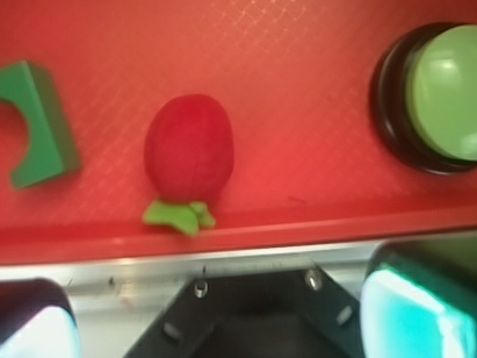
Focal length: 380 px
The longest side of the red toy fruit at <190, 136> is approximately 0.07 m.
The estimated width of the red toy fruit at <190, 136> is 0.04 m.
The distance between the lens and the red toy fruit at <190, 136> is 0.18 m.
